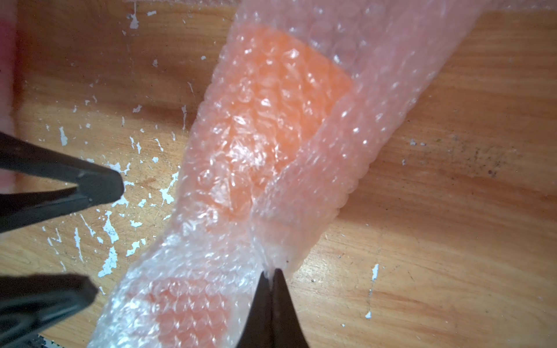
Q: Which one's nearer, the table at pixel (452, 211) or the surface at (113, 166)?
A: The table at pixel (452, 211) sits closer.
Q: Say the depth of the surface at (116, 56).
A: Looks like 192 mm.
Q: So how far away from us is the surface at (93, 232) in this picture?
A: I'd estimate 210 mm.
Q: In terms of distance from the camera, by what margin does the surface at (132, 160) exceed the surface at (366, 214)?
A: I'd say 45 mm.
Q: Please tell me whether the surface at (353, 216) or the surface at (115, 179) is farther from the camera.
A: The surface at (353, 216) is further away.
Q: If you measured straight from the surface at (93, 232) to the table at pixel (452, 211) with a ruler, what would you get?
A: Around 329 mm, point to point.
